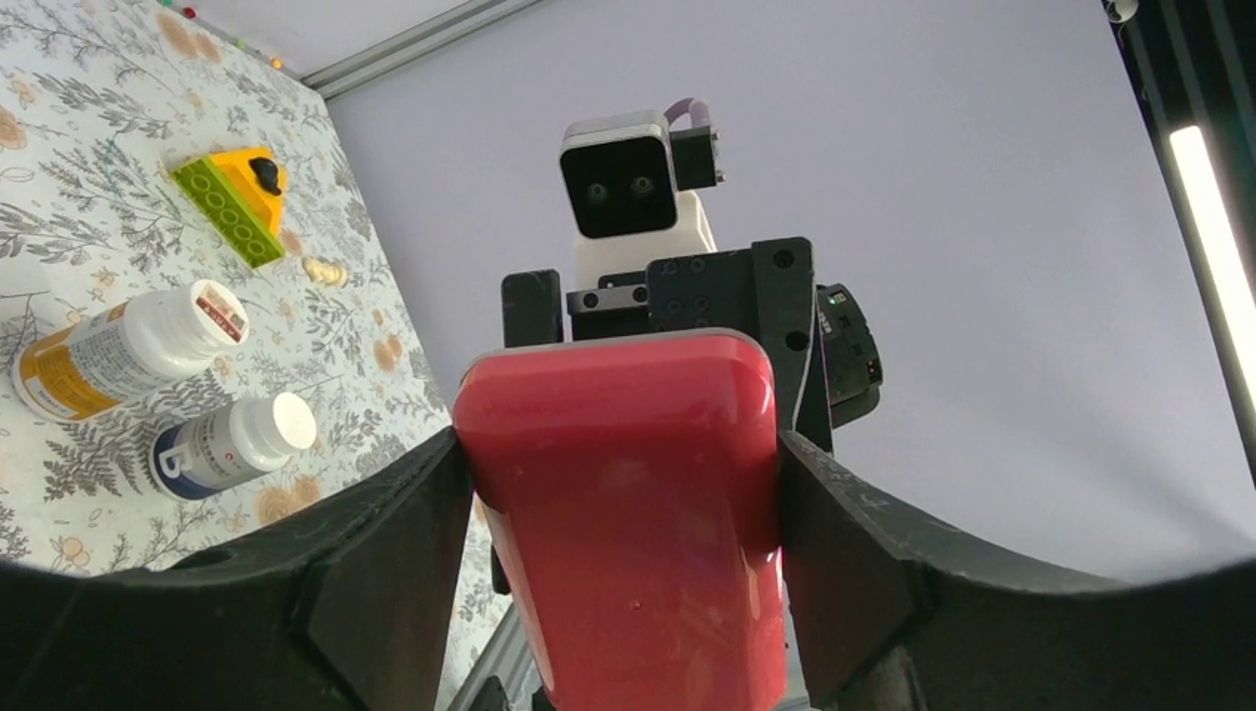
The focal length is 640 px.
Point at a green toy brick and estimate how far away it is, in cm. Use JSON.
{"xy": [202, 181], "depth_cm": 51.2}
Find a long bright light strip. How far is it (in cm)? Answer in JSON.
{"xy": [1215, 228], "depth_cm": 191.5}
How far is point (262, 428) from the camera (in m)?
0.39
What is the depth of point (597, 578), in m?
0.13
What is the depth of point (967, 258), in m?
0.80
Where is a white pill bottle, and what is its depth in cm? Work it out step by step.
Position in the image: (145, 344)
Opposite edges: (112, 309), (149, 393)
Span in pixels = √((149 − 112)² + (393 − 309)²) = 92 px
True span ≈ 4.7 cm
Distance = focal length × true span ÷ span in pixels = 640 × 4.7 ÷ 92 = 32.7 cm
